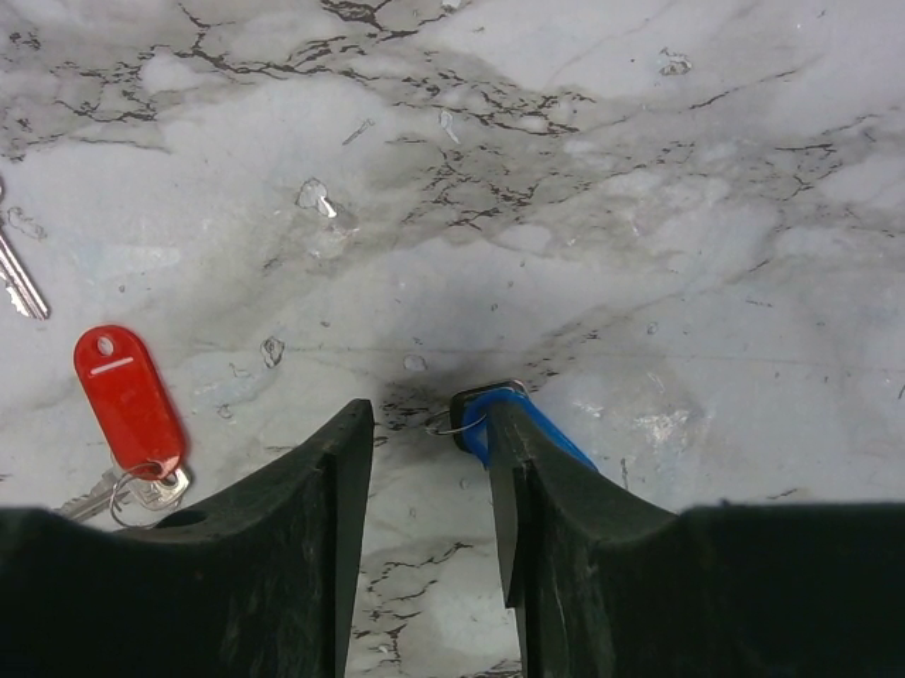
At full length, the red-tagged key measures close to 1.9 inches.
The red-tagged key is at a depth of 6.4 inches.
